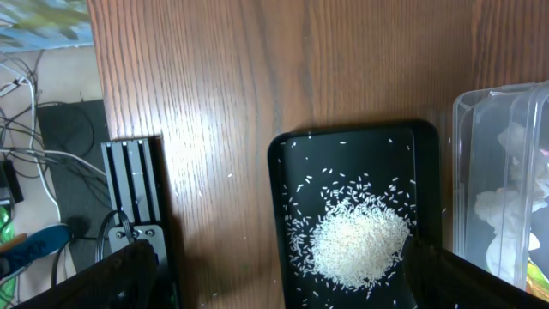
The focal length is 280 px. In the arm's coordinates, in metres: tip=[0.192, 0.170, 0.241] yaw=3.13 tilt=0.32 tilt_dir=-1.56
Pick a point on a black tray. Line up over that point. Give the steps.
Black tray: pixel (403, 157)
Spot straight below the gripper: (276, 154)
Offset right in the picture ≈ 0.157 m
Offset up in the picture ≈ -0.002 m
Picture right, in the arm's axes = (cos(yaw), sin(yaw)) = (cos(3.13), sin(3.13)) = (-1.000, 0.012)
Picture up, in the arm's axes = (-sin(yaw), cos(yaw)) = (-0.012, -1.000)
Move = offset right · picture right + offset up · picture up = 0.157 · (-1.000, 0.012) + (-0.002) · (-0.012, -1.000) = (-0.157, 0.004) m
New position = tip + move = (0.192, 0.170) + (-0.157, 0.004) = (0.035, 0.174) m
Distance to move = √((-0.157)² + 0.004²) = 0.157 m
Lined up already (within 0.02 m)? 0.157 ≥ 0.02, so no
